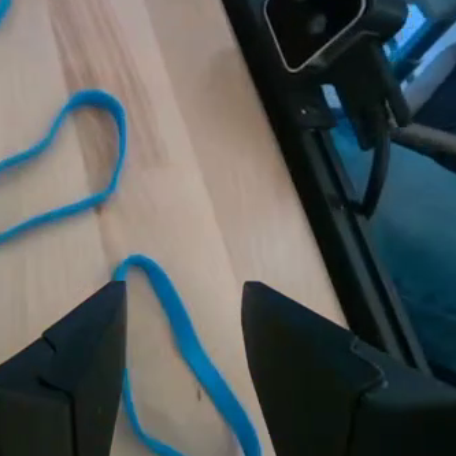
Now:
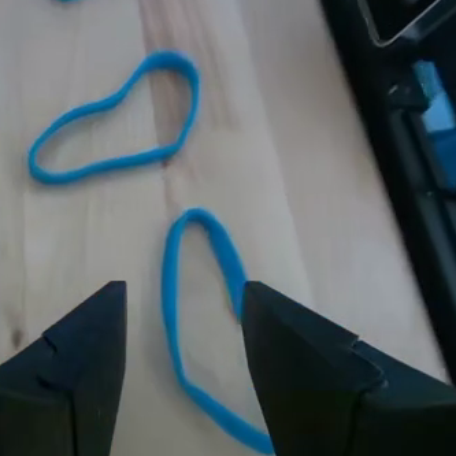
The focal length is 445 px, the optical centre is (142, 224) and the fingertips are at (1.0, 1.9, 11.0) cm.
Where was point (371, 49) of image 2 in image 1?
[283, 74]
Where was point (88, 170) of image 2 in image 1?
[22, 225]
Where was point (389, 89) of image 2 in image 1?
[301, 111]
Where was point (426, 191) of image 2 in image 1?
[339, 204]
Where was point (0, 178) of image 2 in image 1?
out of view
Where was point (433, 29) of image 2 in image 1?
[335, 58]
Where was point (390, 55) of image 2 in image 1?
[300, 80]
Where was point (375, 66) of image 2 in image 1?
[287, 90]
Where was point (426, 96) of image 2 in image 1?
[333, 116]
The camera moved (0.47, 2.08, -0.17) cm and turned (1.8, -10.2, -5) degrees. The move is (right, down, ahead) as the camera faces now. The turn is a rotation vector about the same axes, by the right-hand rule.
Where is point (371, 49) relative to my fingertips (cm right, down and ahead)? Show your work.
In image 1: (283, 74)
Lens distortion: small
Without the rotation = (283, 74) rotated by (-1.8, 10.2, 5) degrees = (388, 95)
Parallax in y = 95 - 49 = 46 px
Pixels from centre = 95 - 224 = -129 px
Depth = (focal length * move down - pixels from centre * move ahead) / parallax = (445 * 2.08 - (-129) * (-0.17)) / 46 = (925.6 - 21.93) / 46 = 903.67 / 46 = 19.6 cm
Right of the camera ~ 10.2 cm
Down from the camera ~ -7.8 cm
From the fingertips = (right, down, depth) - fingertips = (10.2, -7.8, 19.6) - (1.0, 1.9, 11.0) = (9.2, -9.7, 8.6) cm
Between the fingers? no
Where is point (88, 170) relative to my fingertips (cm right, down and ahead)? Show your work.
In image 1: (22, 225)
Lens distortion: small
Without the rotation = (22, 225) rotated by (-1.8, 10.2, 5) degrees = (104, 232)
Parallax in y = 232 - 170 = 62 px
Pixels from centre = 232 - 224 = 8 px
Depth = (focal length * move down - pixels from centre * move ahead) / parallax = (445 * 2.08 - 8 * (-0.17)) / 62 = (925.6 - (-1.36)) / 62 = 926.96 / 62 = 15.0 cm
Right of the camera = (x - centre x) * depth / focal length = (88 - 142) * 15.0 / 445 = -1.8 cm
Down from the camera = (y - centre y) * depth / focal length = (170 - 224) * 15.0 / 445 = -1.8 cm
From the fingertips = (right, down, depth) - fingertips = (-1.8, -1.8, 15.0) - (1.0, 1.9, 11.0) = (-2.8, -3.7, 4.0) cm
Between the fingers? no
